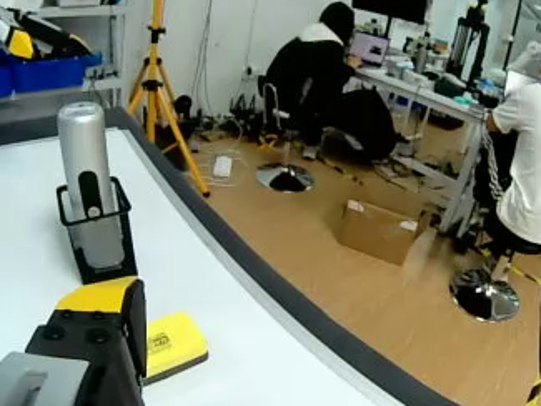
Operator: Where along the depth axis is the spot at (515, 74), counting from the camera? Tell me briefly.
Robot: 1.50 m or so.
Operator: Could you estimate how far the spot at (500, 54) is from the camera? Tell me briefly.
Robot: Roughly 4.38 m.
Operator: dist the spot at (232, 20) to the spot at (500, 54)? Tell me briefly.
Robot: ~4.46 m
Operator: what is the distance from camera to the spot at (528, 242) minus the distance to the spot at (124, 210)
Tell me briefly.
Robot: 0.75 m farther.
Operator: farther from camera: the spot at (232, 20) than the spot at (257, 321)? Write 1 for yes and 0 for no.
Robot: 1
